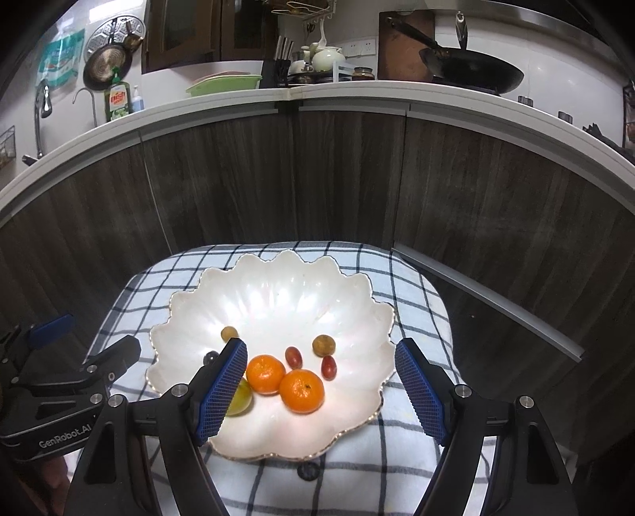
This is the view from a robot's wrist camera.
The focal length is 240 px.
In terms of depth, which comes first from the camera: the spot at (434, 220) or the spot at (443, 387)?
The spot at (443, 387).
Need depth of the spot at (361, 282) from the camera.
12.2 inches.
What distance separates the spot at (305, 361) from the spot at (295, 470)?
5.3 inches.
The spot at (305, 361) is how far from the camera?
11.2 inches.
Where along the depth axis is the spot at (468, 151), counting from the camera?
13.9 inches.
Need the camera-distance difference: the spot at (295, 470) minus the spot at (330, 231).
-22.5 inches.
